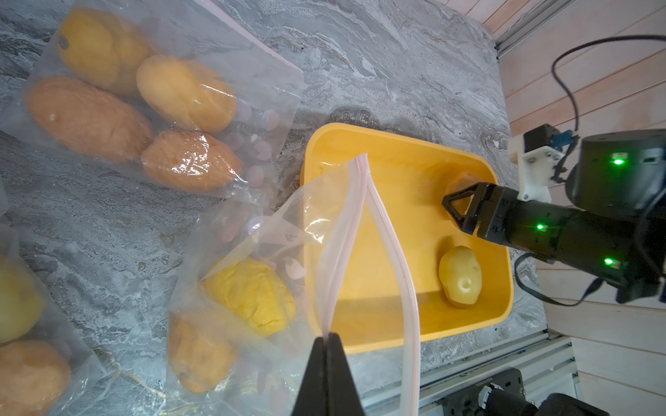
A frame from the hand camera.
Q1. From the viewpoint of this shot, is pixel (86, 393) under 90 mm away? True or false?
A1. false

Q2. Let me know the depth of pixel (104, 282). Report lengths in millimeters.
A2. 227 mm

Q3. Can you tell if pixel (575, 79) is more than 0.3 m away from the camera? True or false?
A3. true

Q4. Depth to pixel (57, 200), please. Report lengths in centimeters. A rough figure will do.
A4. 22 cm

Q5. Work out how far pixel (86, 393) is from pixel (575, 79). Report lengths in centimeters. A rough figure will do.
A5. 94 cm

